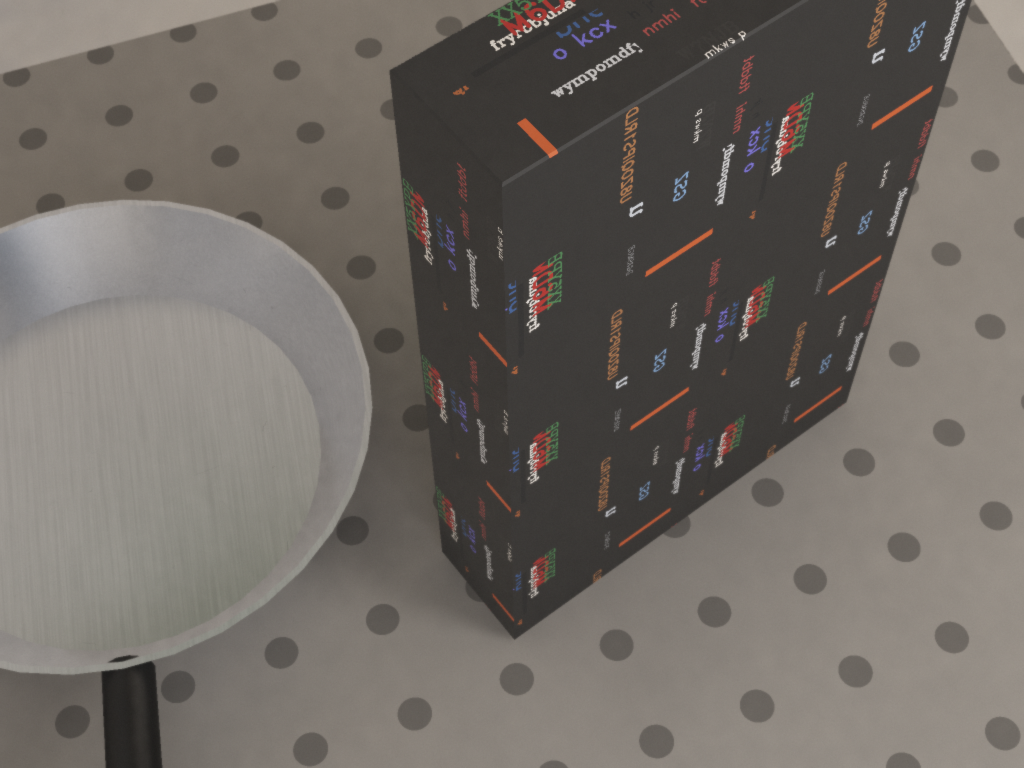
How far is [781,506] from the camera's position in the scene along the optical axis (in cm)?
75.8

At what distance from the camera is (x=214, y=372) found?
0.794m

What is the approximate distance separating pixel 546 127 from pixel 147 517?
0.363 metres

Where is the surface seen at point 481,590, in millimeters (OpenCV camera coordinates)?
(-13, 90, 726)

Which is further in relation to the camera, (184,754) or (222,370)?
(222,370)

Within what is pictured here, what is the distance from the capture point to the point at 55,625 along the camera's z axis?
728mm

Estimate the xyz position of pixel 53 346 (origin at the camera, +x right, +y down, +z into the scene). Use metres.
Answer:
(-0.220, -0.018, 0.803)

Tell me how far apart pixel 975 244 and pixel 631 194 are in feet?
1.253

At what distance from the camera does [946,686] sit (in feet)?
2.338

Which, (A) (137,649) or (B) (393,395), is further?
(B) (393,395)

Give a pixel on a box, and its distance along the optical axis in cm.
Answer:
(645, 256), 54.1 cm

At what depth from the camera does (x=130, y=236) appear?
80.3cm

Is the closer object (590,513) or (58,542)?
(590,513)

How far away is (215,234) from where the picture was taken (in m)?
0.795

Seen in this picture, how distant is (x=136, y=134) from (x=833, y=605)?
432 mm

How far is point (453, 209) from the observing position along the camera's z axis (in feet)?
1.626

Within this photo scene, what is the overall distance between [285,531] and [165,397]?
0.094m

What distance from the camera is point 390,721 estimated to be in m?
0.707
